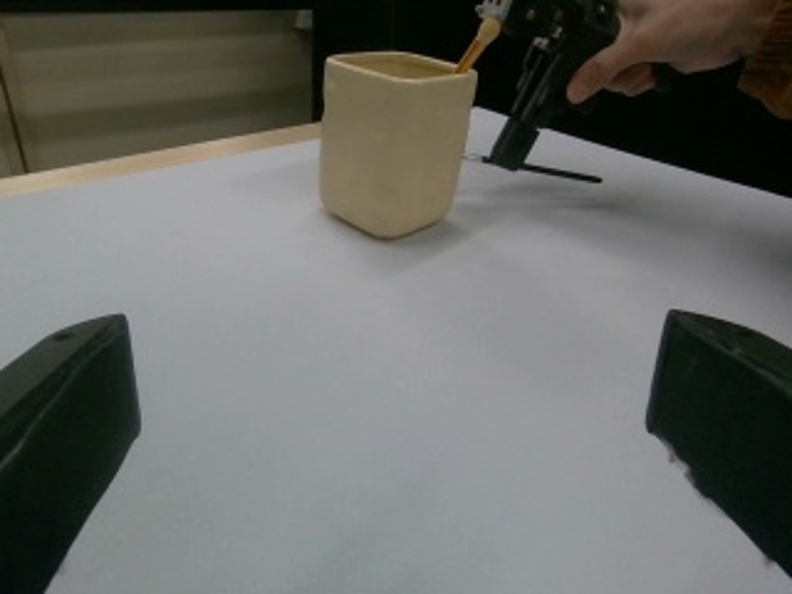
Query: The cream square cup near column 399, row 97 — how wide is it in reality? Use a full sentence.
Result: A grasp on the cream square cup near column 399, row 97 requires a jaw opening of about 3.8 inches.
Query: At what distance from the camera does the cream square cup near column 399, row 97 appear? Use a full sentence.
Result: The distance between the camera and the cream square cup near column 399, row 97 comes out to 12.5 inches.
